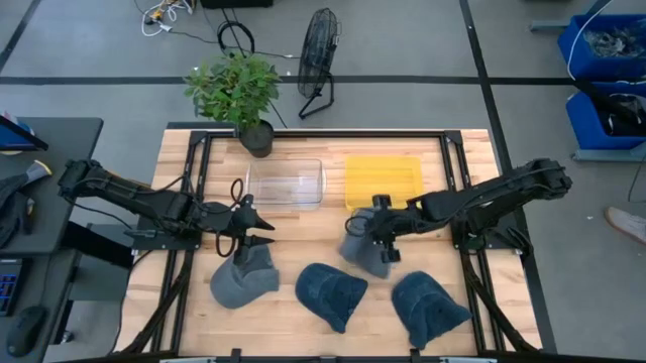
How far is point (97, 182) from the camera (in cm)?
70.2
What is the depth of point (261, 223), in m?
0.849
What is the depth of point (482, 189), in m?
0.679
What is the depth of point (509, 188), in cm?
65.9
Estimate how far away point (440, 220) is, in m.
0.695
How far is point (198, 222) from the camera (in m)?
0.720
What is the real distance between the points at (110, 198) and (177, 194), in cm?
19.9
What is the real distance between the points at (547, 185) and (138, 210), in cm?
97.7
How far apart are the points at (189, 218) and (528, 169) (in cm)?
73.3
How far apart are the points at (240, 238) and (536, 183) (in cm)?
66.9
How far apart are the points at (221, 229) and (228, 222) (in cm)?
2.3
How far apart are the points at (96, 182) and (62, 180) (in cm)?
10.0
